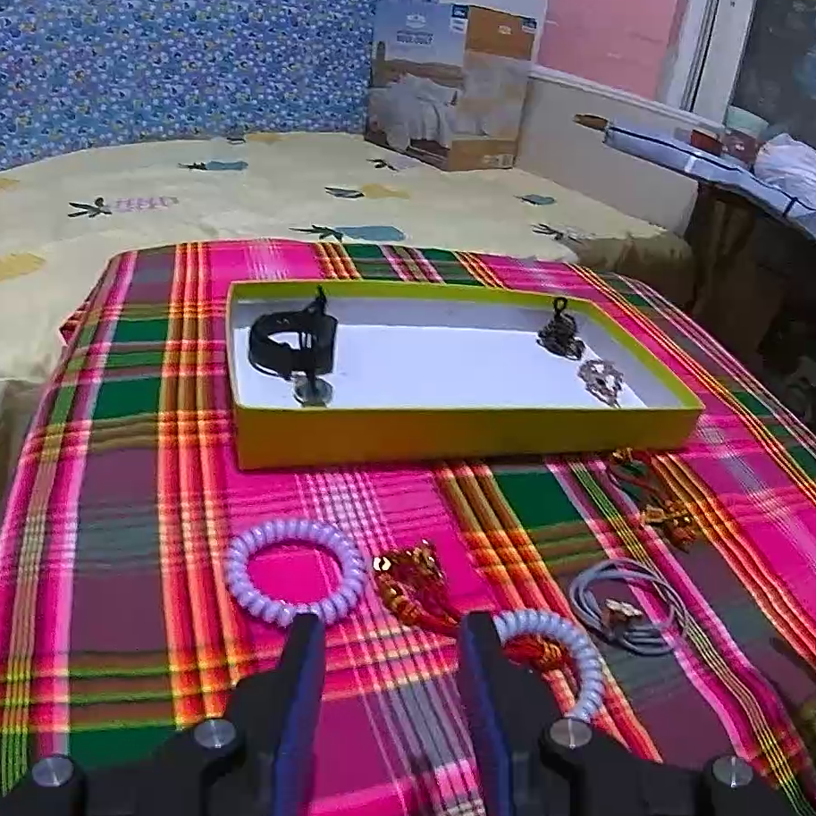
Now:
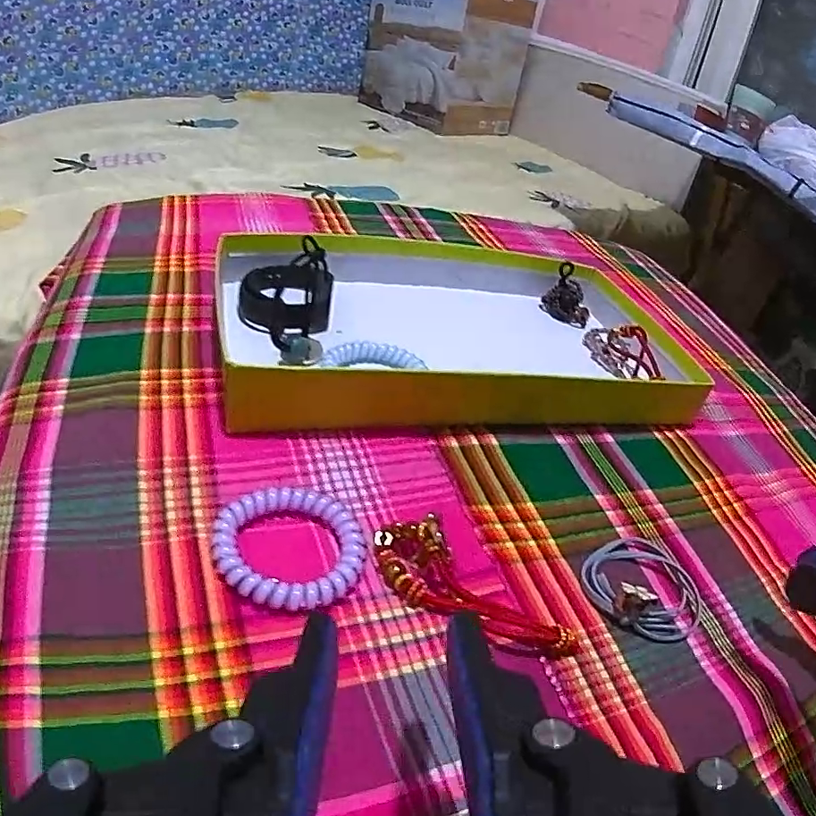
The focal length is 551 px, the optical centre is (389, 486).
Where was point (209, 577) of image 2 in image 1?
[223, 600]
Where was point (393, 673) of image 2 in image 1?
[390, 685]
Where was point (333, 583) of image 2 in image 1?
[335, 604]
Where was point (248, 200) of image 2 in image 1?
[256, 246]
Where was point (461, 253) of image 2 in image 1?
[461, 293]
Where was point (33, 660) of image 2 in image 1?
[62, 673]
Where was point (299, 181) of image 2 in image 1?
[308, 224]
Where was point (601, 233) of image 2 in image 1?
[603, 264]
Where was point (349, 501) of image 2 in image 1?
[350, 531]
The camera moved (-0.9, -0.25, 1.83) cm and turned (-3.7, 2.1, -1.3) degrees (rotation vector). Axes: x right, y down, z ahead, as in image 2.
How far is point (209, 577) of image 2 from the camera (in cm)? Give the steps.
Same point in image 1: (223, 600)
Lens distortion: too large to triangulate
Depth ≈ 17.5 cm
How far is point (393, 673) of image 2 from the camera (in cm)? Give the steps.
Same point in image 1: (390, 685)
Lens distortion: too large to triangulate
Depth ≈ 16.6 cm
